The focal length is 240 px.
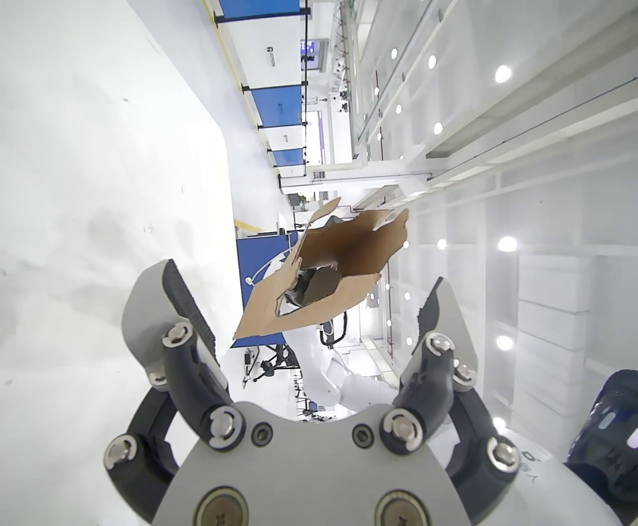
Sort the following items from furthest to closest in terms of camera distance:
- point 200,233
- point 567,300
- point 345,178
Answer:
point 345,178
point 567,300
point 200,233

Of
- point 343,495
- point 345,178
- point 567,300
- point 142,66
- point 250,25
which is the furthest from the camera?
point 345,178

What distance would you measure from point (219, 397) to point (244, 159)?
412.5 centimetres

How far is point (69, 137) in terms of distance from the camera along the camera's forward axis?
8.23 inches

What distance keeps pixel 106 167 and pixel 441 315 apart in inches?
13.93

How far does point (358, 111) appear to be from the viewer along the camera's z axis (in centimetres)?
655.2

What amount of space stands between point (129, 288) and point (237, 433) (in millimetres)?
301

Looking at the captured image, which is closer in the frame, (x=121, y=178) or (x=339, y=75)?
(x=121, y=178)

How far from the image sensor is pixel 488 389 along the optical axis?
16.451 ft

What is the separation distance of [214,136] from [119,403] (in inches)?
24.15

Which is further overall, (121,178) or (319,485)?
(121,178)

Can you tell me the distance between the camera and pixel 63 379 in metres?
0.186

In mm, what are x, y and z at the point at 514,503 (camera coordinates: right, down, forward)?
(248, 284, 250)

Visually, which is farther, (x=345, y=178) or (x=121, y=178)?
(x=345, y=178)

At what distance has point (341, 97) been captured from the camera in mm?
6429

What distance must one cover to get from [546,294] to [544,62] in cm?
349.2

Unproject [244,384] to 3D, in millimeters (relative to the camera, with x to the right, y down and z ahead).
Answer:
(-795, 1375, 2842)

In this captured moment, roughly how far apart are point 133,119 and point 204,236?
0.799ft

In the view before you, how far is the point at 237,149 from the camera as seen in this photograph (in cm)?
329.9

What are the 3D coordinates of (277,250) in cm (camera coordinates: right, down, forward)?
(-17.3, -10.6, 127.8)

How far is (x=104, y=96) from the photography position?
0.833ft

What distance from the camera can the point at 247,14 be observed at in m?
2.571

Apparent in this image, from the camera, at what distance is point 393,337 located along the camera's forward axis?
771.3 cm
